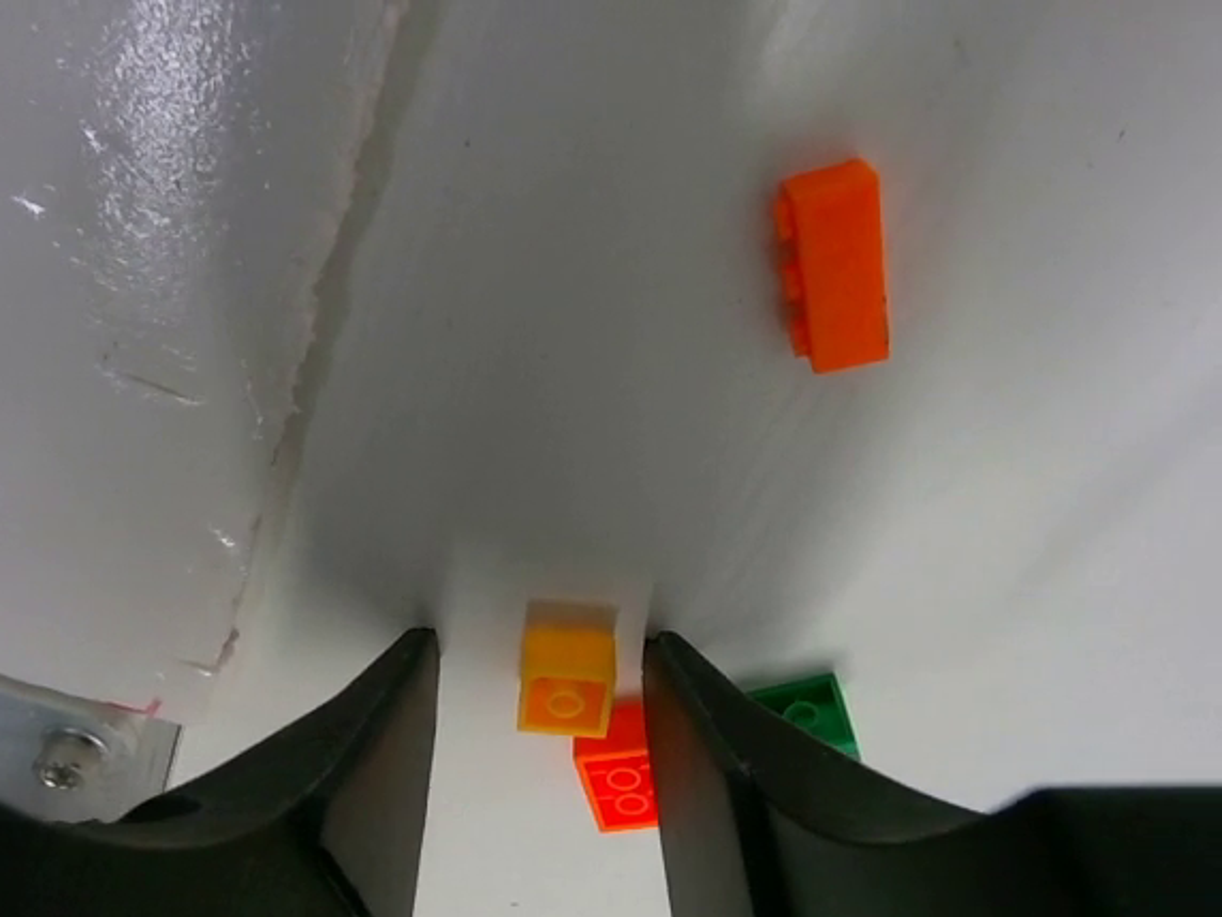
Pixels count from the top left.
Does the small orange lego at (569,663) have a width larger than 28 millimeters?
nope

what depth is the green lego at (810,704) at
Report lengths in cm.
14.8 centimeters or so.

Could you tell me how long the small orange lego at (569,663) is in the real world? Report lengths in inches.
My estimate is 0.9 inches.

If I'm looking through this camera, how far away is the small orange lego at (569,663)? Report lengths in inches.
Maybe 5.6 inches.

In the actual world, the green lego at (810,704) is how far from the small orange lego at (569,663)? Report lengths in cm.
Around 4.4 centimeters.

